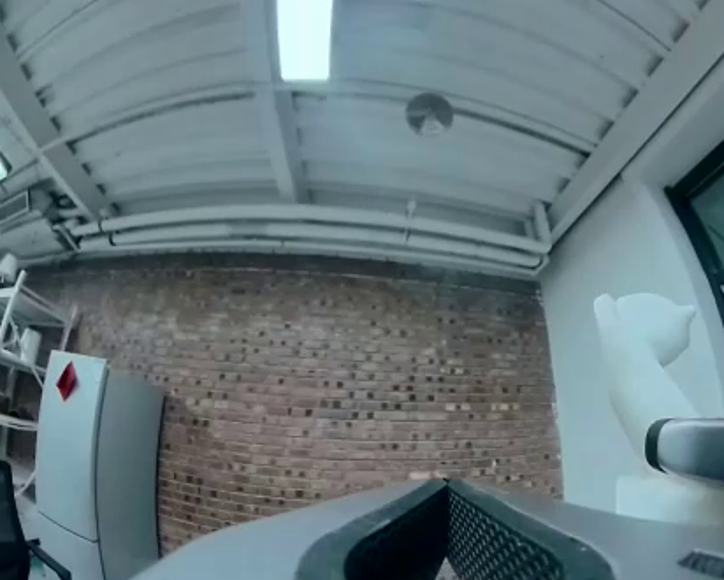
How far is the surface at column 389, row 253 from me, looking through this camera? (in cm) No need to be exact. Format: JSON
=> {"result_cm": 185}
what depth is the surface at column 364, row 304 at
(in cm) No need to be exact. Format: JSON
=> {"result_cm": 179}
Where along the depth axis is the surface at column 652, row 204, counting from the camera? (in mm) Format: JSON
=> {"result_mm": 823}
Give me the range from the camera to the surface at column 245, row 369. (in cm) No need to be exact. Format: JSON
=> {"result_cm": 160}
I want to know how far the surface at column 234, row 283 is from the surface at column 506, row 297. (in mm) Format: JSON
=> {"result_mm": 1974}
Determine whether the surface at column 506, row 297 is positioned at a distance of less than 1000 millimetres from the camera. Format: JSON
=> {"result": false}
